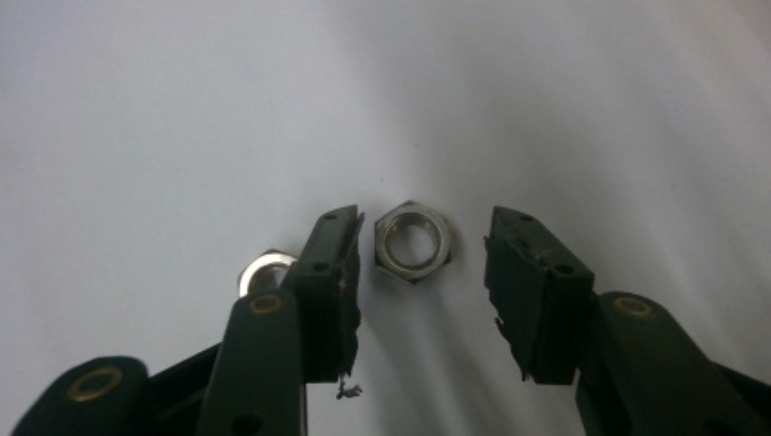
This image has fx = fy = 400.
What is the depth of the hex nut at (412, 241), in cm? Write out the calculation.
Physical size ≈ 2.2 cm
Edges: (412, 202), (412, 282)
Size in pixels = 282 - 202 = 80 px
Distance = focal length × physical size / size in pixels = 400 × 2.2 / 80 = 11.0 cm
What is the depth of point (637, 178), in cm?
11.7
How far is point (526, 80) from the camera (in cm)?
12.4
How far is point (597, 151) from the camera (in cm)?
11.9
